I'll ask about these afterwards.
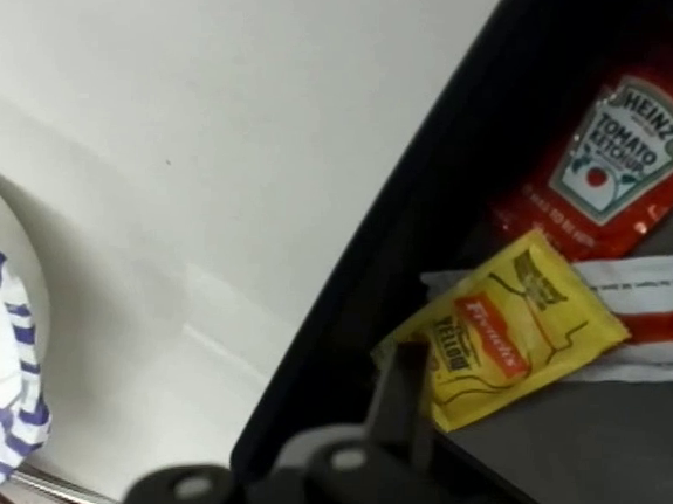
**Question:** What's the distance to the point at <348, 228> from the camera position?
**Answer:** 0.251 m.

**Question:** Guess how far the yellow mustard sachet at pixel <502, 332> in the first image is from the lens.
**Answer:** 0.223 m.

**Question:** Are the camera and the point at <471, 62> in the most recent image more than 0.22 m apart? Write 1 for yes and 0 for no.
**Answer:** 0

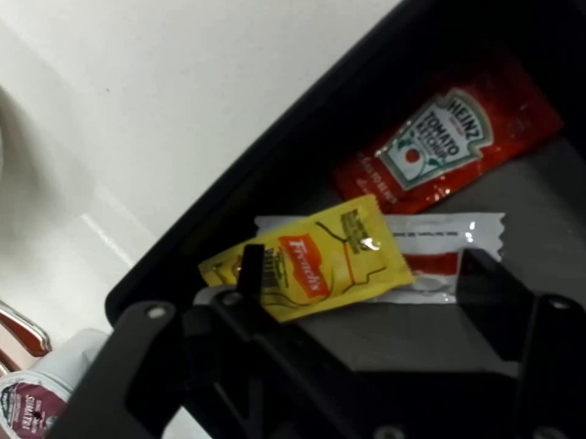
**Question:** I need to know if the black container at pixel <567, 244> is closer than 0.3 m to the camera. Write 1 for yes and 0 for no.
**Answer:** 1

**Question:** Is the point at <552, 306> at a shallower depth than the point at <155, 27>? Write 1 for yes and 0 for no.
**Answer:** 1

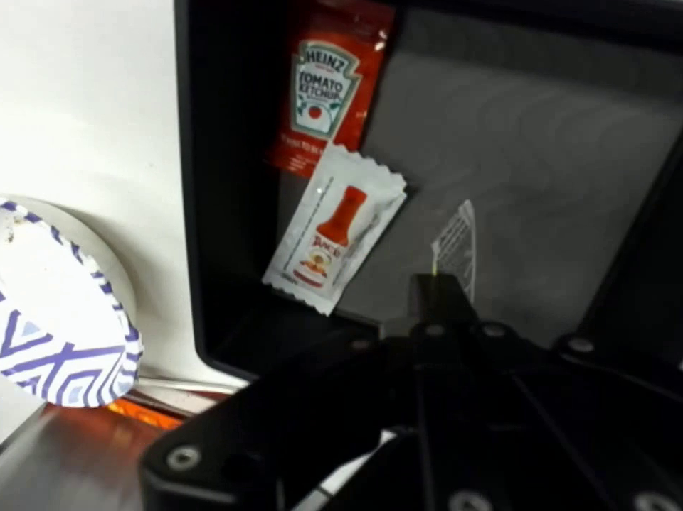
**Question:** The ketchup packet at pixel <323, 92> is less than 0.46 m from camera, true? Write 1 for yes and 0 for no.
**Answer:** 1

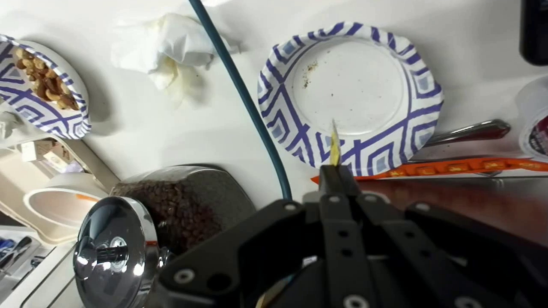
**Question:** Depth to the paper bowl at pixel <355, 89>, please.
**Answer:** 0.285 m.

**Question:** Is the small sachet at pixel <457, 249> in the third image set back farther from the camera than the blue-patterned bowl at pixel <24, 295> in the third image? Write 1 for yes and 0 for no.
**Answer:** 0

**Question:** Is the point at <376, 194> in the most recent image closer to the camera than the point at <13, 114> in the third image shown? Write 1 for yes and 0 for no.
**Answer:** 1

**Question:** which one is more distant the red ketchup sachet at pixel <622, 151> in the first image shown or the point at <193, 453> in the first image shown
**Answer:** The point at <193, 453> in the first image shown.

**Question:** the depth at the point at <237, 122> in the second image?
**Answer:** 0.180 m.

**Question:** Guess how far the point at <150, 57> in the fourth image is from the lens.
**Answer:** 0.296 m.

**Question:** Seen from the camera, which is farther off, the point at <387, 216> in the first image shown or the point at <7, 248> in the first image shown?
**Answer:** The point at <7, 248> in the first image shown.

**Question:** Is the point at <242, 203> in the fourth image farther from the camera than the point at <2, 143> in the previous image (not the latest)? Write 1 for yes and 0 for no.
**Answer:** 1

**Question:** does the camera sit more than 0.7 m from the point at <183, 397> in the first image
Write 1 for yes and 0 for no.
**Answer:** 0

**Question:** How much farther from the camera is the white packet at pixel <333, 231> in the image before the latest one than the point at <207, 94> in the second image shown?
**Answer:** 0.040 m.

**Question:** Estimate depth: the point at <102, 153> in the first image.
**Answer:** 0.278 m.

